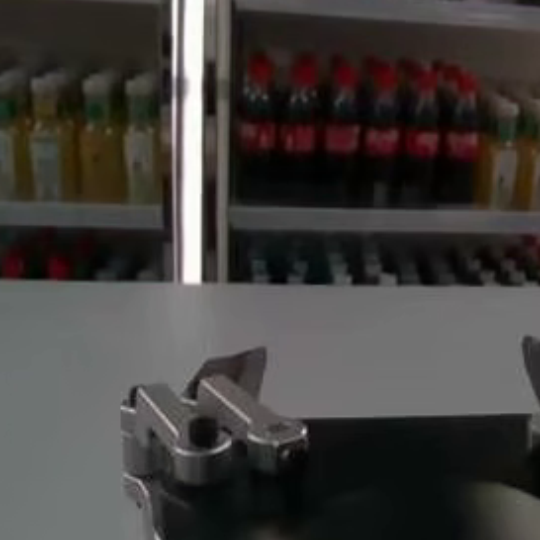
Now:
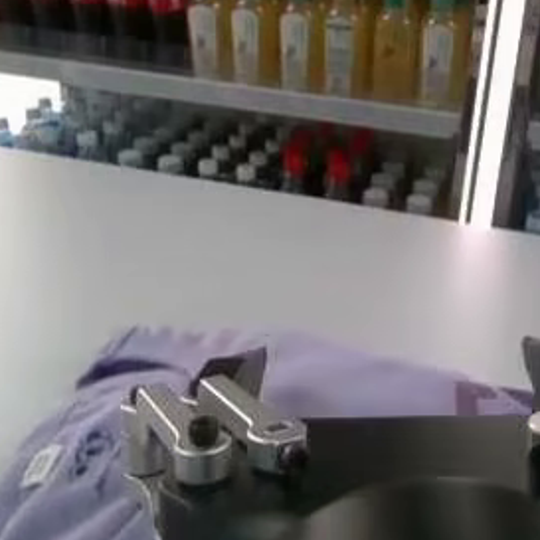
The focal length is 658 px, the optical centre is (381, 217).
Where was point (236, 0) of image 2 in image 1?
out of view
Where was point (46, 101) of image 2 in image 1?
out of view
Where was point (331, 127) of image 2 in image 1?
[51, 233]
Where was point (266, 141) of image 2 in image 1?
out of view
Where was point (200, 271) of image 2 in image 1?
out of view
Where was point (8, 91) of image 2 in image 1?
out of view
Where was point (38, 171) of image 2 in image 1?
out of view
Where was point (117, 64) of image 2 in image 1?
out of view
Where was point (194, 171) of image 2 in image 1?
out of view
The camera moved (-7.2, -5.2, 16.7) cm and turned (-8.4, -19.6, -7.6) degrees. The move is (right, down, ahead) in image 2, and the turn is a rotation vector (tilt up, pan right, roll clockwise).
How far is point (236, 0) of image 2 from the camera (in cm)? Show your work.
In image 1: out of view, so can't triangulate
Estimated depth ≈ 100.3 cm
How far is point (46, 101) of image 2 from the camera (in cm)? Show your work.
In image 1: out of view, so can't triangulate
Estimated depth ≈ 133.4 cm
